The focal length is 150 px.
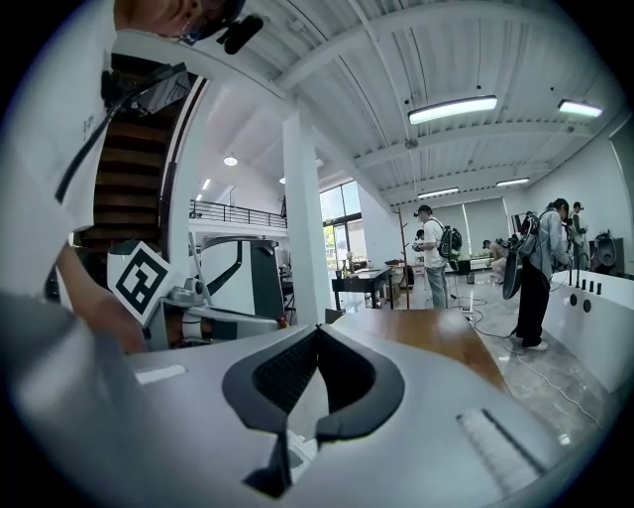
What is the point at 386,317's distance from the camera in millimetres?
738

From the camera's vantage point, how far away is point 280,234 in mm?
6846

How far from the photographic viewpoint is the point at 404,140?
1.89 meters

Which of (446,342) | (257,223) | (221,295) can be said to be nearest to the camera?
(446,342)

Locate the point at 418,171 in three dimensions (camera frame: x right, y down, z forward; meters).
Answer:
(2.247, -1.811, 2.766)

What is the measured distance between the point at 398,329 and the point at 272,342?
27.76 inches

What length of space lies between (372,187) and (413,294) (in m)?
2.71

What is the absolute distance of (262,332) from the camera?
14.8 centimetres

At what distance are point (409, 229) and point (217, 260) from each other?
5459 mm

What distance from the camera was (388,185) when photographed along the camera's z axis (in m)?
3.56

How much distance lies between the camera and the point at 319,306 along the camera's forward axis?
43.63 inches

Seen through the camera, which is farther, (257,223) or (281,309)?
(257,223)

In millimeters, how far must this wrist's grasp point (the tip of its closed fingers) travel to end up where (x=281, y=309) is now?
1335

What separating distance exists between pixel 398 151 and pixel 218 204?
6.56 metres

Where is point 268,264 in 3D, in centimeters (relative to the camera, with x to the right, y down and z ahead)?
(-44.5, 11.5, 129.4)

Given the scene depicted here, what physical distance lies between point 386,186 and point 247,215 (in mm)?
5800

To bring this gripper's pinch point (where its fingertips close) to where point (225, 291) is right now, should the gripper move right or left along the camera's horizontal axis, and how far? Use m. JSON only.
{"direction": "left", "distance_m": 0.695}

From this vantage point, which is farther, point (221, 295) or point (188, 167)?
point (221, 295)

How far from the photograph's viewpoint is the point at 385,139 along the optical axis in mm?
1920

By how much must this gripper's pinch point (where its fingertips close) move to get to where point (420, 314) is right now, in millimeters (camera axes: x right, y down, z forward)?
(552, 282, 570)

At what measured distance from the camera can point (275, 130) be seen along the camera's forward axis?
323.9 centimetres

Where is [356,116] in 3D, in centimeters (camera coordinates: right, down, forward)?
(48.9, -176.9, 153.7)

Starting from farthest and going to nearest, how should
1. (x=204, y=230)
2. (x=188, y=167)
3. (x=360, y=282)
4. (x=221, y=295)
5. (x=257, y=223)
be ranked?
(x=257, y=223) → (x=204, y=230) → (x=360, y=282) → (x=221, y=295) → (x=188, y=167)

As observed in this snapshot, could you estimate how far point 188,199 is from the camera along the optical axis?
25.45 inches

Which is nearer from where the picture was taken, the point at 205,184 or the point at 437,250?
the point at 437,250

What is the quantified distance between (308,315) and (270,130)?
14.404 ft

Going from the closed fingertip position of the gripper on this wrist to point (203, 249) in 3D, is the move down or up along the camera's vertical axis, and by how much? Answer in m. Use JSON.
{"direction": "up", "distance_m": 0.069}
